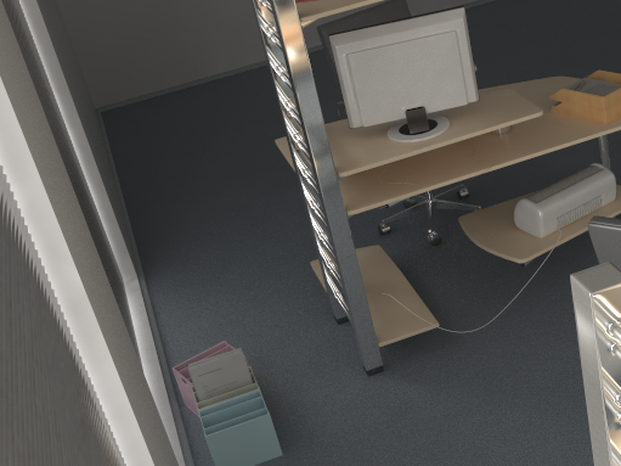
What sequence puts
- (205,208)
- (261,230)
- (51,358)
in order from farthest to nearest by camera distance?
(205,208)
(261,230)
(51,358)

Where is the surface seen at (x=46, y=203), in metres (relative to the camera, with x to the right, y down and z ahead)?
(-0.56, -0.06, 2.40)

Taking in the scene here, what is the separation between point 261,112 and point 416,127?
3.50m

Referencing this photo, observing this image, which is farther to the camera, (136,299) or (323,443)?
(136,299)

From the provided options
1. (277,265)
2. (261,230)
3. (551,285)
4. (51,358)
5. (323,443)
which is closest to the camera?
(51,358)

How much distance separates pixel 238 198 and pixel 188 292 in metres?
1.04

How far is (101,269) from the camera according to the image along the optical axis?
324 centimetres

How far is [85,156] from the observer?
5271mm

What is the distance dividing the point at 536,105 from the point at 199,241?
234 cm

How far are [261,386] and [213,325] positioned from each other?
641 millimetres

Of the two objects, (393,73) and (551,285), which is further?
(551,285)

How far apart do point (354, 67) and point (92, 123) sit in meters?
3.08

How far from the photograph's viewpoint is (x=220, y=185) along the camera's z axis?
654 centimetres

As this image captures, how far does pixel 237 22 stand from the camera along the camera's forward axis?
836cm

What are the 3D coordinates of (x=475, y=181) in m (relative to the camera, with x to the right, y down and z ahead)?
(0.89, -0.28, 5.78)

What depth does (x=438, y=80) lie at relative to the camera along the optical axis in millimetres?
4122

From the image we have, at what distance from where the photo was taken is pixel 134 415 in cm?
265

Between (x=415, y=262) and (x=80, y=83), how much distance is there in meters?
2.96

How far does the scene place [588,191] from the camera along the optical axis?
177 inches

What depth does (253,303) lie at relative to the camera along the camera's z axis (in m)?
5.15

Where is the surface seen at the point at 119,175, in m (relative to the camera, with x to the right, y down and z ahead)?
(-1.20, -0.36, 7.06)

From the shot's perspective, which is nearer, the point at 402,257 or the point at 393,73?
the point at 393,73

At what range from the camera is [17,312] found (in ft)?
6.15
